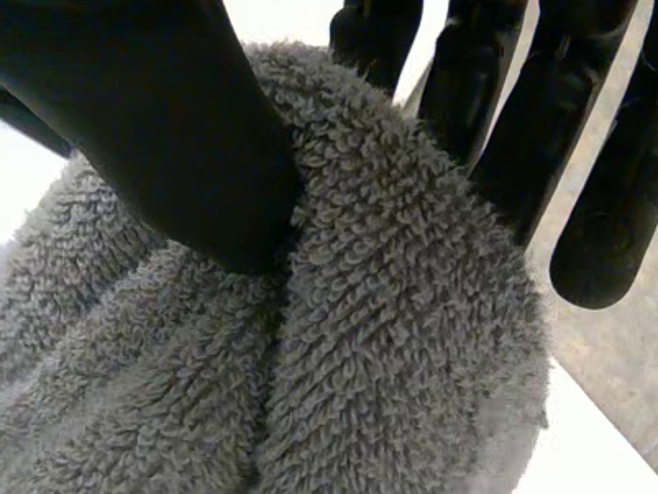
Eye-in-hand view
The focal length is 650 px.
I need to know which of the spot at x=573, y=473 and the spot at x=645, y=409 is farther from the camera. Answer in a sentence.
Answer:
Looking at the spot at x=573, y=473 and the spot at x=645, y=409, the one further back is the spot at x=645, y=409.
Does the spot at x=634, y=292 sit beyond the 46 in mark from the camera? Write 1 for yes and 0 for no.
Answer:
0
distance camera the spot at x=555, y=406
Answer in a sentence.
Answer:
The camera is separated from the spot at x=555, y=406 by 24.0 in.
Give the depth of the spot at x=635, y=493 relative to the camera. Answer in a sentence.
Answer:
Measured from the camera, the spot at x=635, y=493 is 21.4 in away.
